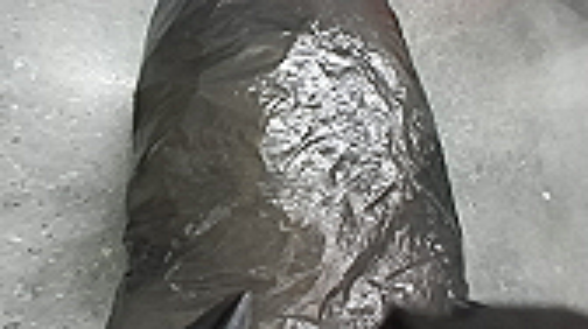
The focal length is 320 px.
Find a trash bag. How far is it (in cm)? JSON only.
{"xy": [292, 215], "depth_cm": 17.5}
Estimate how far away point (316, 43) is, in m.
0.204
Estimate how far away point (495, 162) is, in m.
0.692
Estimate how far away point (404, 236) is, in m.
0.202
